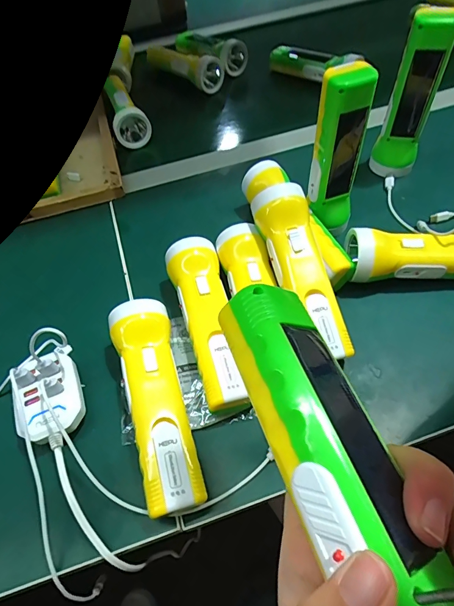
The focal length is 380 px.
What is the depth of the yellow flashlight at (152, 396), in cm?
30.9
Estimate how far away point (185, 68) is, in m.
0.645
